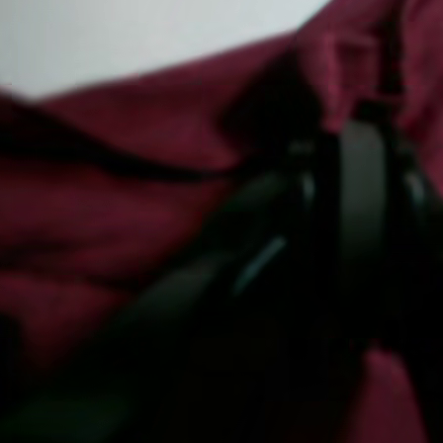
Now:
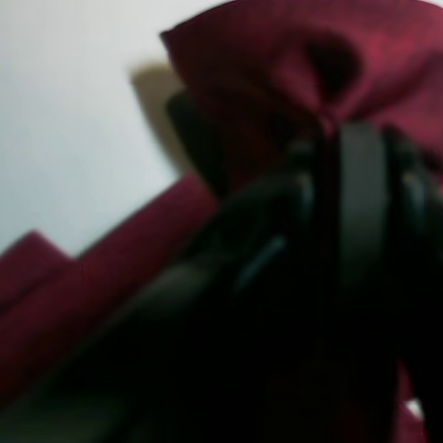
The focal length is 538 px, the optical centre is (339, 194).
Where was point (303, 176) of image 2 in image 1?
on the gripper
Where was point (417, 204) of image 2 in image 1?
on the gripper
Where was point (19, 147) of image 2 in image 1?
out of view
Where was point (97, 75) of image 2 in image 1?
out of view
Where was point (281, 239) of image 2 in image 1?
on the gripper
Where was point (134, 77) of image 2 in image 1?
out of view
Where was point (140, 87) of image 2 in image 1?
out of view
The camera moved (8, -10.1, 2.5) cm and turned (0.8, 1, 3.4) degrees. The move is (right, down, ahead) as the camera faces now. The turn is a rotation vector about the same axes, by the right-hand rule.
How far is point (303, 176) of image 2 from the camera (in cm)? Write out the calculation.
Same point in image 1: it moves with the camera, so can't triangulate
Depth by eye ≈ 9.7 cm
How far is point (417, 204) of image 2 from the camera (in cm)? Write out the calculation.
Same point in image 1: it moves with the camera, so can't triangulate
Depth by eye ≈ 9.3 cm
